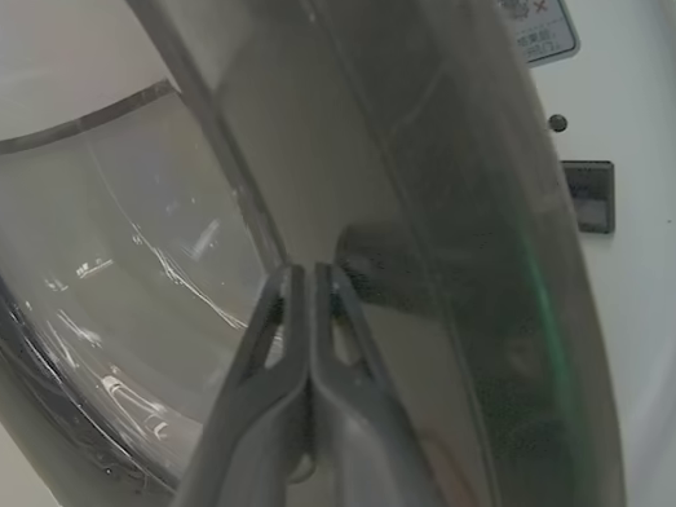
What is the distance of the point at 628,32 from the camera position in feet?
0.44

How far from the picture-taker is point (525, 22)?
0.493 ft

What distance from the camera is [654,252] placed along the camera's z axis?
16.1 cm

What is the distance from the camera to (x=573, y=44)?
0.15 meters

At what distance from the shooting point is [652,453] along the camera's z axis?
0.19 m

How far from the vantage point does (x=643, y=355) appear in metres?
0.18

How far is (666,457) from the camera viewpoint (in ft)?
0.60

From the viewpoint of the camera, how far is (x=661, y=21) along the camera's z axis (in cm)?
12.6

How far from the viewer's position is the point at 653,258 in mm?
162
